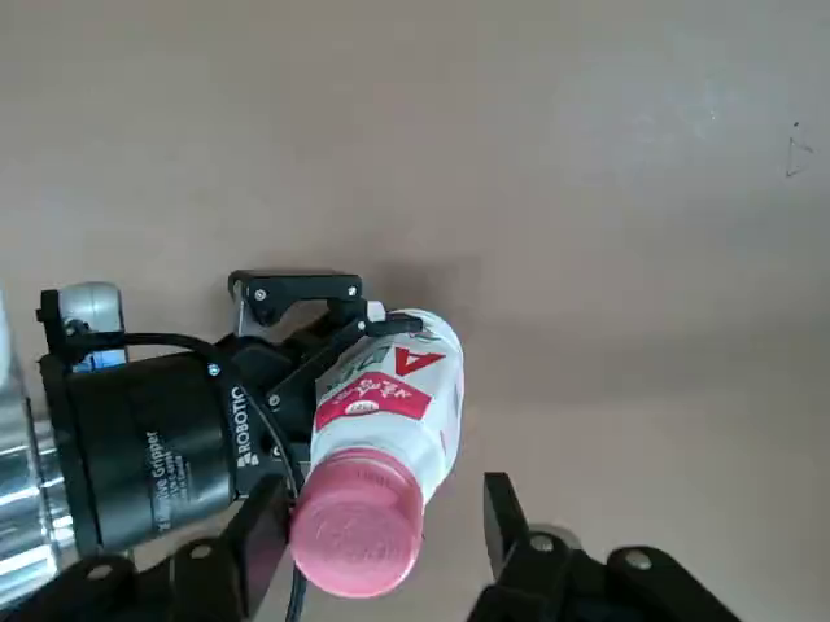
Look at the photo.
What gripper opening do I need for the pink cap at (358, 515) in mm? Just the number.
40

